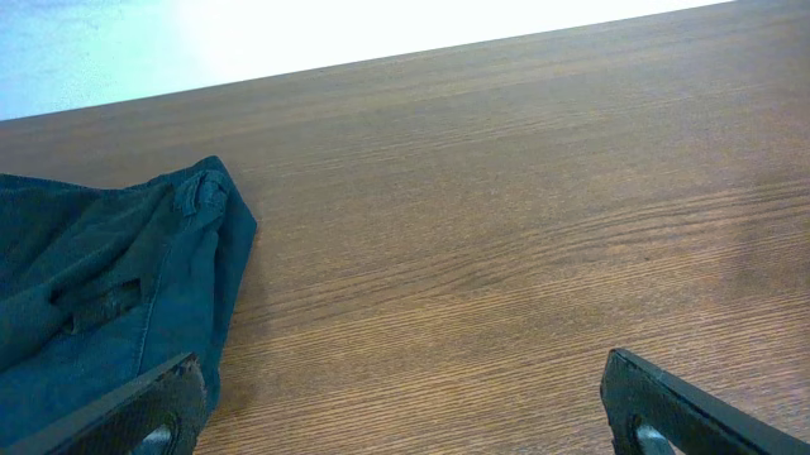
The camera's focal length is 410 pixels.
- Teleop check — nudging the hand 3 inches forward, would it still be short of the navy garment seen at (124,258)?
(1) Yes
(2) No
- 1
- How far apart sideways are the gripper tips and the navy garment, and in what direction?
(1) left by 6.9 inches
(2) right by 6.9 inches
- 1
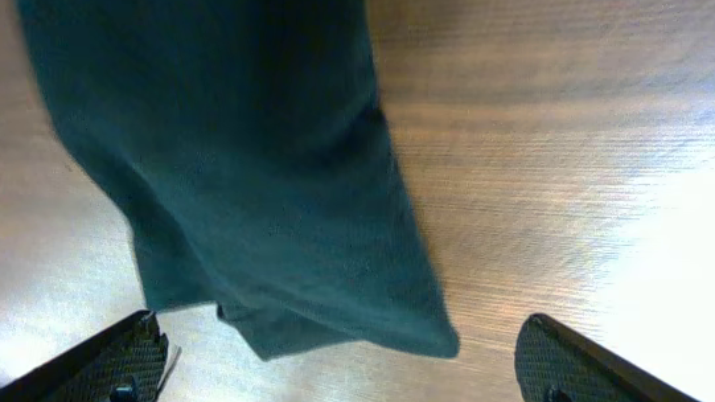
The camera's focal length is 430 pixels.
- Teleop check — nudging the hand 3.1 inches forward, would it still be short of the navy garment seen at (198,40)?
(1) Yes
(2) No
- 2
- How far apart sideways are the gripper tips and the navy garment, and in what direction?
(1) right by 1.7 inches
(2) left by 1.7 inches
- 2
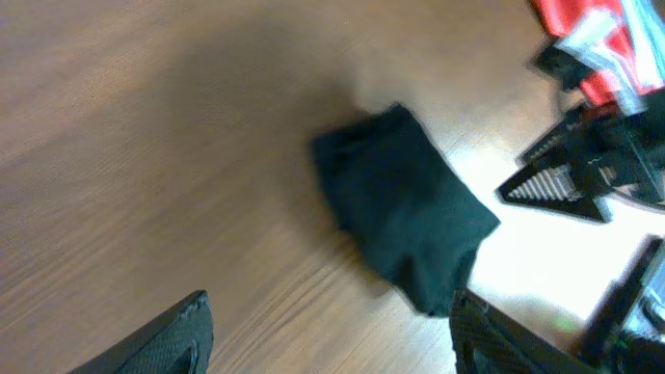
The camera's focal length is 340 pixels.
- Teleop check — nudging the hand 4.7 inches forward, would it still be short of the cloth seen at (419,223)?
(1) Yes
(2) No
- 1
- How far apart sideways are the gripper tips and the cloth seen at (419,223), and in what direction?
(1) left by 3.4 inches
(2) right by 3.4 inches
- 2
